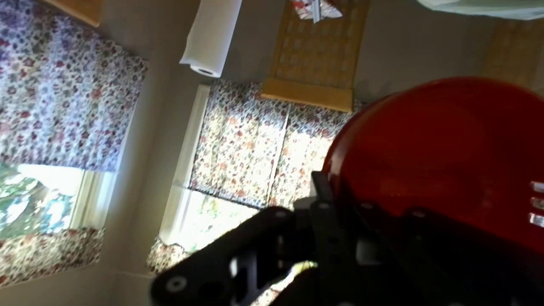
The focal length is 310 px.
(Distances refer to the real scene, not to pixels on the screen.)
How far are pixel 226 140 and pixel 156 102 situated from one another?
606mm

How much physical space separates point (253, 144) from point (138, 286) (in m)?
1.434

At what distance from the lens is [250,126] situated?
6.683 feet

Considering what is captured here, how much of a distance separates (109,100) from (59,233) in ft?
2.822

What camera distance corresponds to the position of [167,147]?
2270 millimetres

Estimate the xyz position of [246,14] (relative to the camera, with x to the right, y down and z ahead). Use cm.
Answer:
(-16.8, -86.8, 194.5)

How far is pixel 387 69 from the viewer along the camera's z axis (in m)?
1.841

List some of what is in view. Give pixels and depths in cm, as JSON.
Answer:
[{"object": "red lid", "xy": [425, 148], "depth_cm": 18.9}]

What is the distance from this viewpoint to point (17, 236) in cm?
165.1

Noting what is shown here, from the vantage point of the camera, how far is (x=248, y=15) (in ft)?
6.366

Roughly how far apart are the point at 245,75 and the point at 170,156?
82.4cm

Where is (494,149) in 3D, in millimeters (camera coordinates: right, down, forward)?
(131, -2, 184)

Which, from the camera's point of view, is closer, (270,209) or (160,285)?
(160,285)

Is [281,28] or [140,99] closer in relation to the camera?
[281,28]

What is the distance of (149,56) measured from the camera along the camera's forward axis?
2054 millimetres

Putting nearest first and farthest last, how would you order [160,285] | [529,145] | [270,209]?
[160,285] < [270,209] < [529,145]

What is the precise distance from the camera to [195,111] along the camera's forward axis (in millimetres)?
2172

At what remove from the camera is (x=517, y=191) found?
0.183 meters
